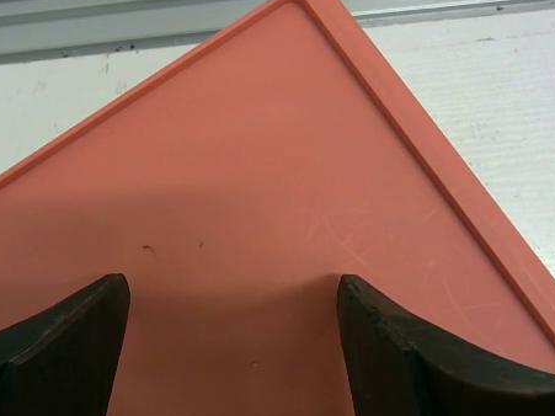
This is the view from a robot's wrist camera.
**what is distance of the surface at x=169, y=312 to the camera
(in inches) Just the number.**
5.9

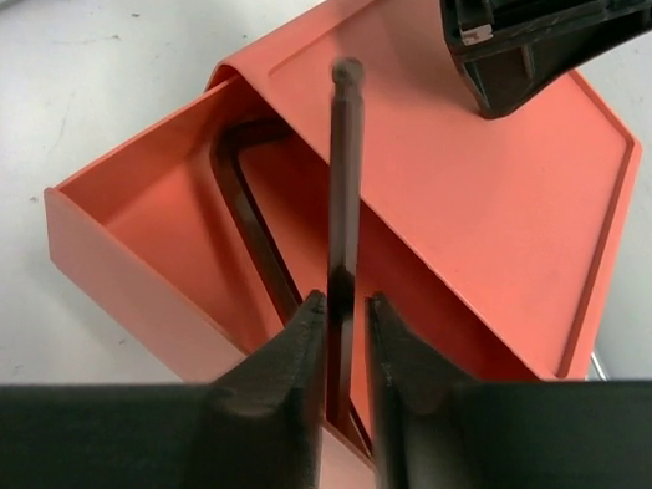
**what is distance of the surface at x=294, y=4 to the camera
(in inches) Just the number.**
16.2

